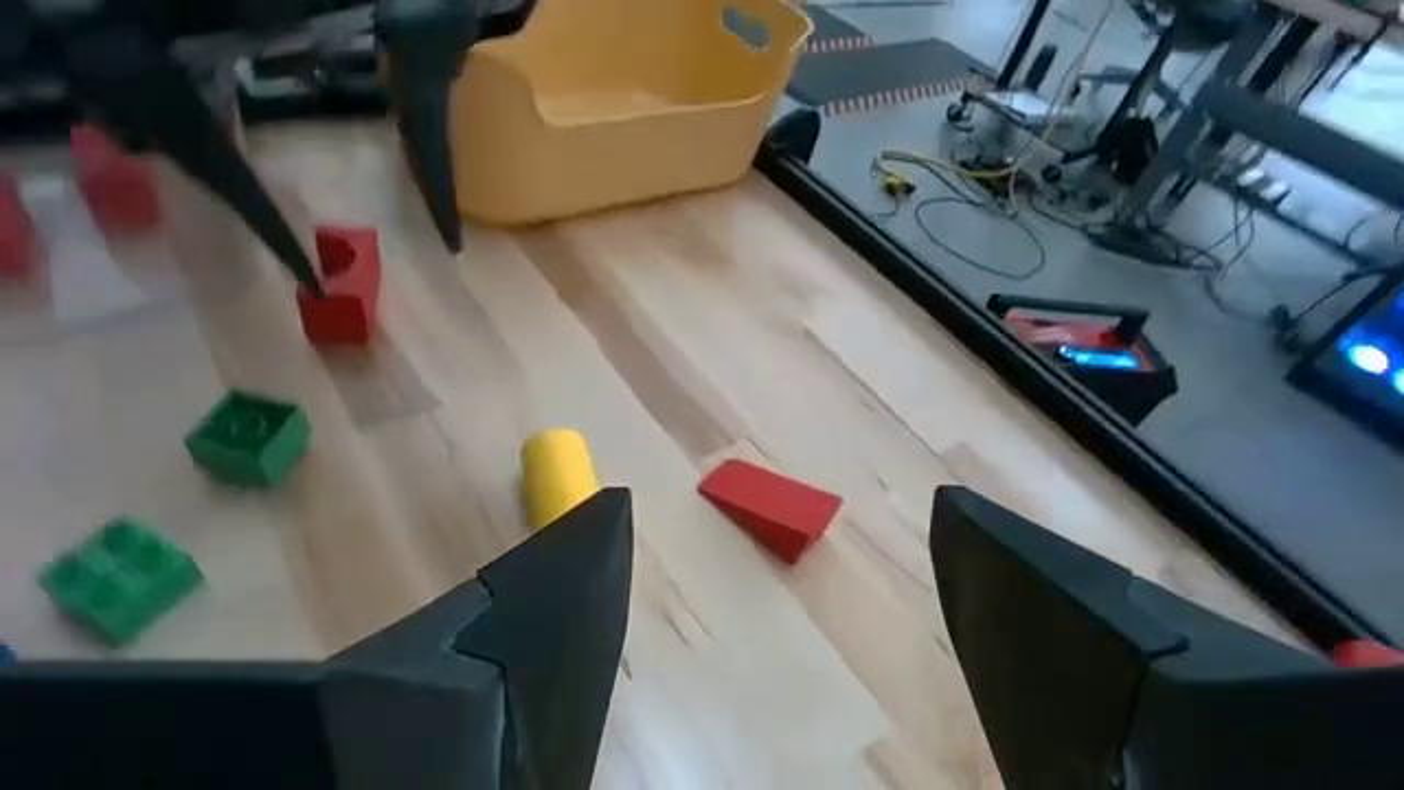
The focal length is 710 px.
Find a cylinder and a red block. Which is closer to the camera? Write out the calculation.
Cylinder: at (553, 466), depth ≈ 30.5 cm
Red block: at (343, 262), depth ≈ 38.0 cm
Depths: 30.5 < 38.0
Answer: cylinder
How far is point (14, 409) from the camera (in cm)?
29.8
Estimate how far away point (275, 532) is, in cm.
28.5
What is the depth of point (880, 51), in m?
3.620
